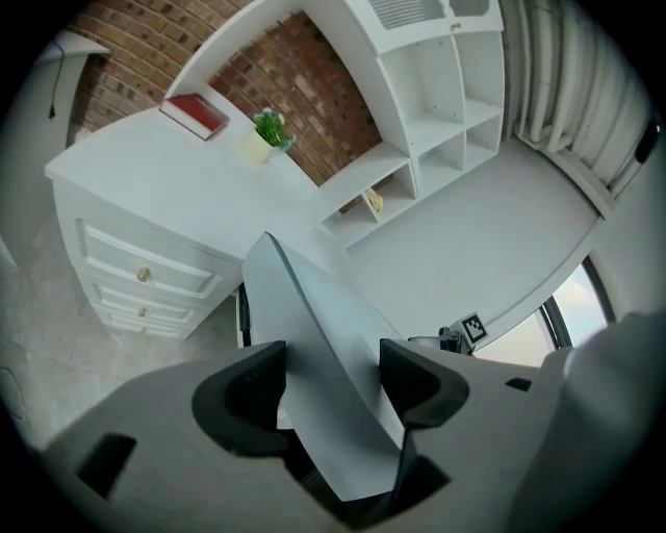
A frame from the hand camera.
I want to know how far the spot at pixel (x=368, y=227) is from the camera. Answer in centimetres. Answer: approximately 88.1 centimetres
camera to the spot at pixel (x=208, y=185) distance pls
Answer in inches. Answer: approximately 10.0 inches
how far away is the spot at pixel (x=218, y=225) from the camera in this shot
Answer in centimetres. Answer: approximately 24.4 centimetres
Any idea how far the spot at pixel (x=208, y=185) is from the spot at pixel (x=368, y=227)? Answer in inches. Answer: approximately 30.8 inches
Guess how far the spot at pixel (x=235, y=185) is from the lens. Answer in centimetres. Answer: approximately 33.6 centimetres
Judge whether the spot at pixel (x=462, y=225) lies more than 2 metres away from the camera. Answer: no
